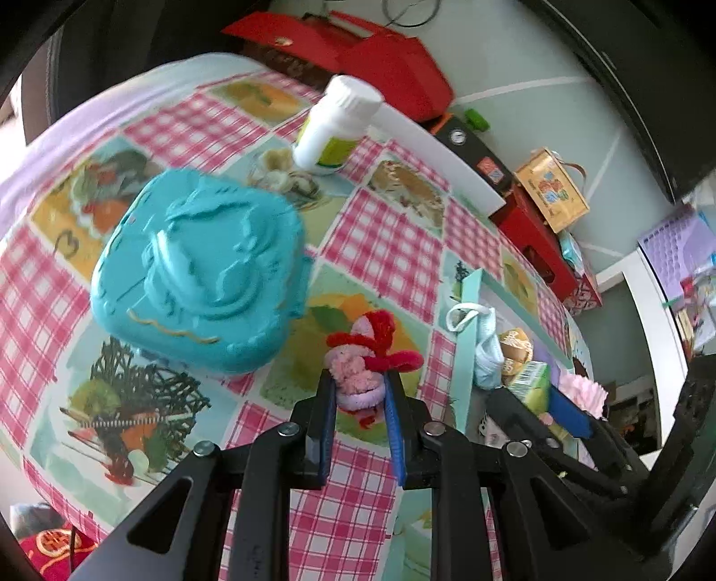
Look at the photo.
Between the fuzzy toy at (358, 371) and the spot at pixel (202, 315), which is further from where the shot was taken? the fuzzy toy at (358, 371)
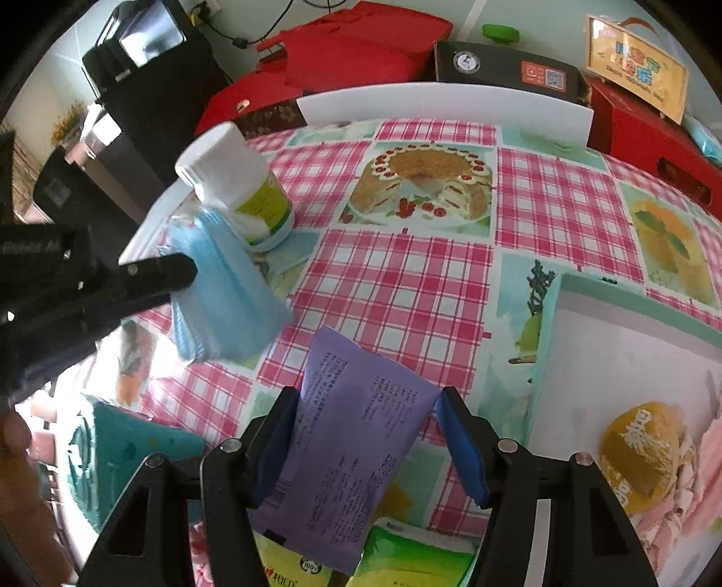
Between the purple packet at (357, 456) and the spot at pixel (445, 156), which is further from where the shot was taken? the spot at pixel (445, 156)
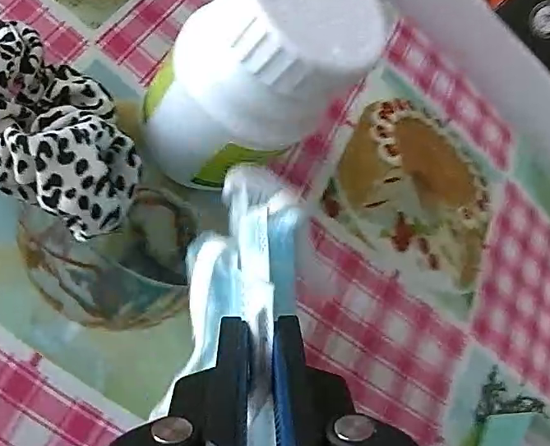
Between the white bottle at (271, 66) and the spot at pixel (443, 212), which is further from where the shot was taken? the spot at pixel (443, 212)
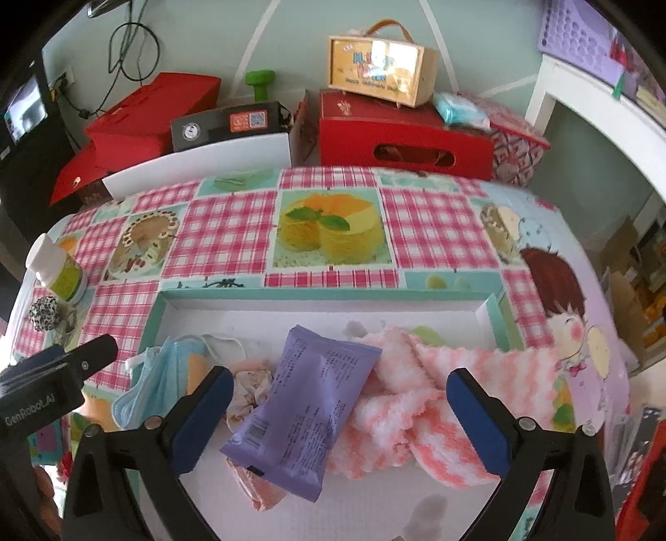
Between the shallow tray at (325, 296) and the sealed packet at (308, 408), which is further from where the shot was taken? the shallow tray
